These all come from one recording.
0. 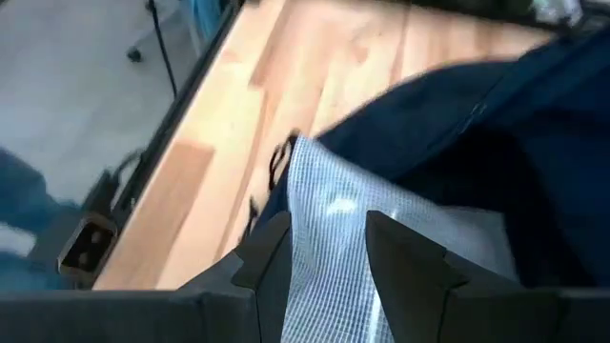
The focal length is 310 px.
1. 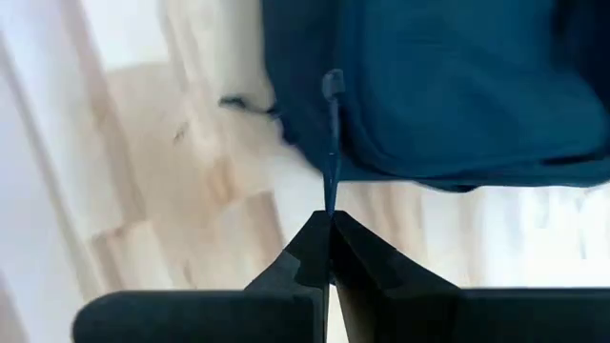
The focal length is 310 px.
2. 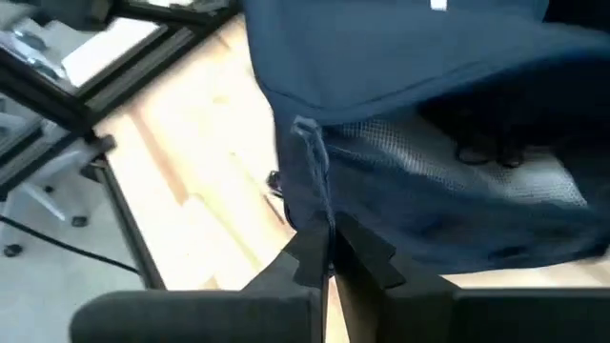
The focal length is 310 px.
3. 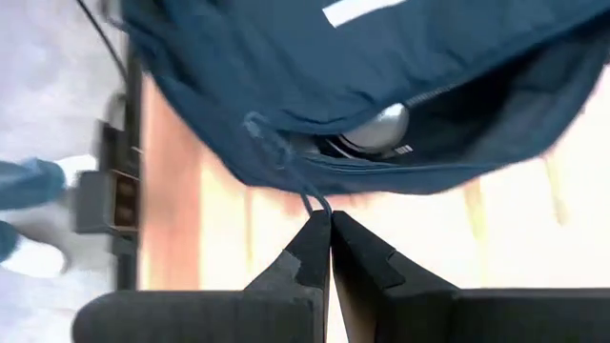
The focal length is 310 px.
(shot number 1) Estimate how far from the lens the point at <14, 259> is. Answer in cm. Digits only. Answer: 19.1
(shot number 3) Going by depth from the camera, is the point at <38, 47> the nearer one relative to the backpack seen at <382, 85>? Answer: no
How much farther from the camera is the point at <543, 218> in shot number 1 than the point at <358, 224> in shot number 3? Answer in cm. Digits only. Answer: 25.6
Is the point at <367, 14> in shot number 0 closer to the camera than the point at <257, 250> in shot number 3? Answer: no
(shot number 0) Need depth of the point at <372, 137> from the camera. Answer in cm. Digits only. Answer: 28.2
